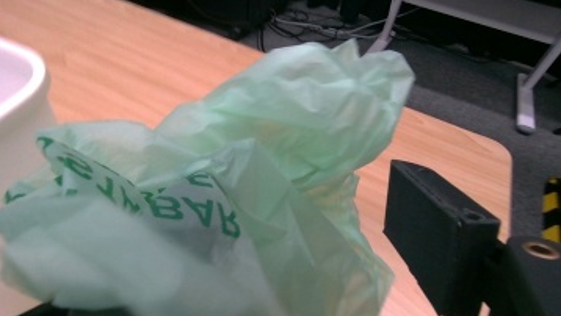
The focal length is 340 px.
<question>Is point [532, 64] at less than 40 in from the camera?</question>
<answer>No</answer>
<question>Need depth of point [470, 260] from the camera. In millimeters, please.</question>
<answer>69 mm</answer>
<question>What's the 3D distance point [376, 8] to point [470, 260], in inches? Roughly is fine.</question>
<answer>85 in</answer>
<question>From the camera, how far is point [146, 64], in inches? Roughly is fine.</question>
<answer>18 in</answer>
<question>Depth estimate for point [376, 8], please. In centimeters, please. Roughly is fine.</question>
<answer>197 cm</answer>
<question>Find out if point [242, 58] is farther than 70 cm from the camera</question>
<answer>No</answer>
